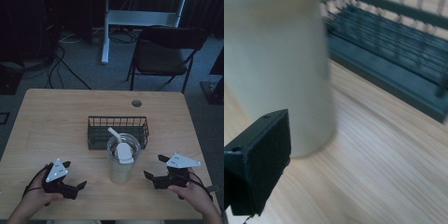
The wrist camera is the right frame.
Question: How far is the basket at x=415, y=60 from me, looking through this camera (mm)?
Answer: It's about 239 millimetres away.

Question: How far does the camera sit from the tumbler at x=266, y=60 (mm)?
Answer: 117 millimetres, roughly.

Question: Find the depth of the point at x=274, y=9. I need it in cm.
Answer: The depth is 9.8 centimetres.

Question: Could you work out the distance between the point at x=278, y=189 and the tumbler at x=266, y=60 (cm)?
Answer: It's about 11.7 centimetres.

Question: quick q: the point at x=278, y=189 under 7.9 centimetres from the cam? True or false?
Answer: false

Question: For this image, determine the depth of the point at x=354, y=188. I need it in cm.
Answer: Roughly 17.4 centimetres.

